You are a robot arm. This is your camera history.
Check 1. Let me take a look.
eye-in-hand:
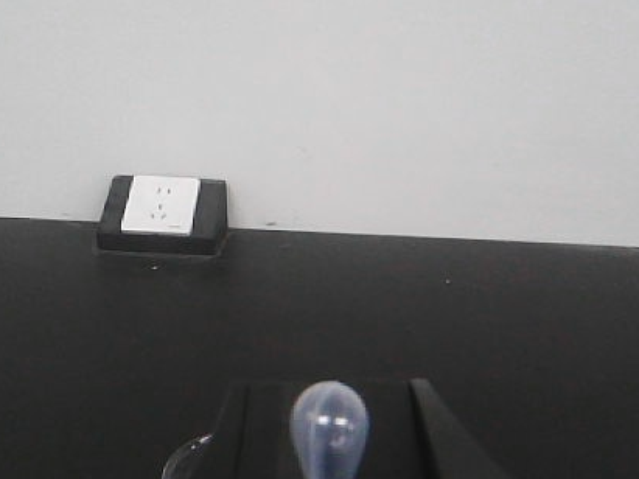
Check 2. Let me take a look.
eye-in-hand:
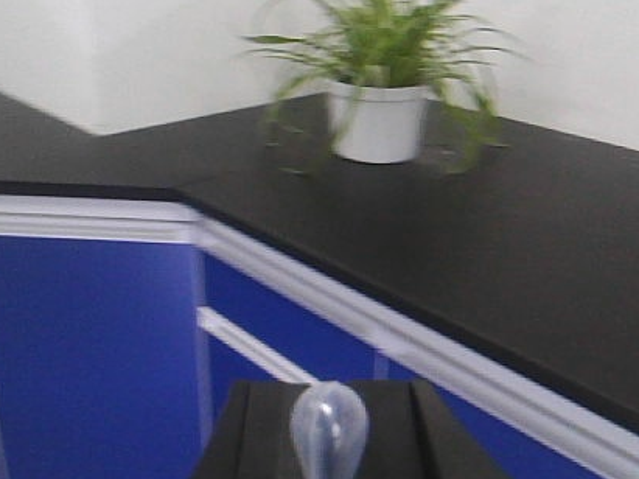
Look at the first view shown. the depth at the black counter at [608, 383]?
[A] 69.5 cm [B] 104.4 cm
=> A
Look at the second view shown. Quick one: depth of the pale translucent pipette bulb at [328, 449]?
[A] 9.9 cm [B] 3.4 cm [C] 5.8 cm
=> A
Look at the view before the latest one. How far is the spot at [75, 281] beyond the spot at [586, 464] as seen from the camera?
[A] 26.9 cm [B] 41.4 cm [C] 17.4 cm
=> A
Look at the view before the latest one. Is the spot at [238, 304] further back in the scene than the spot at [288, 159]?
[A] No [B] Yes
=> A
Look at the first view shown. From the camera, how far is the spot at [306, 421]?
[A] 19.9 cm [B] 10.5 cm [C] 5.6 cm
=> B
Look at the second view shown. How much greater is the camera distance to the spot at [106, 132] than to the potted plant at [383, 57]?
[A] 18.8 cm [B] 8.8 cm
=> A
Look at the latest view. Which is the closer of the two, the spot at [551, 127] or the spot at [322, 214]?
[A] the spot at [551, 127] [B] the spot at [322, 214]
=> B
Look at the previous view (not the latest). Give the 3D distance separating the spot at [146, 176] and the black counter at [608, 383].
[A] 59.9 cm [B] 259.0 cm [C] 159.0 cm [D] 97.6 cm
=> A
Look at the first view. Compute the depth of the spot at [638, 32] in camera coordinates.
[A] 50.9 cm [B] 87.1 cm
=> B
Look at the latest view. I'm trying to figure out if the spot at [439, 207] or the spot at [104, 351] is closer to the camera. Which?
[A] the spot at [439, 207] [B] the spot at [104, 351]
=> A
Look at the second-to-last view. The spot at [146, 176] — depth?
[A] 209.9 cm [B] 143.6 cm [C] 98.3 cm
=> C
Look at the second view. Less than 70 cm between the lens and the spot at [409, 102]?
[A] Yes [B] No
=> B
